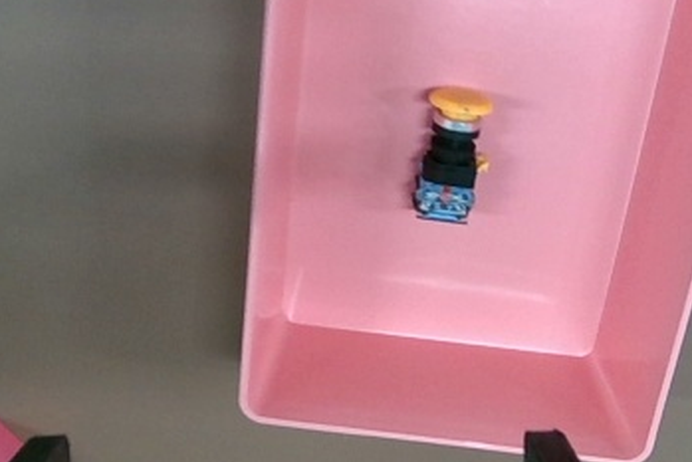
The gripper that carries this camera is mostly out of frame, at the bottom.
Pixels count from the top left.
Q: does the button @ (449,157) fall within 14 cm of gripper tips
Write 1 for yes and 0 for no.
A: 0
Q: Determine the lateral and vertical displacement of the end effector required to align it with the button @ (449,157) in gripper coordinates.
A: right: 7.4 cm; up: 2.9 cm
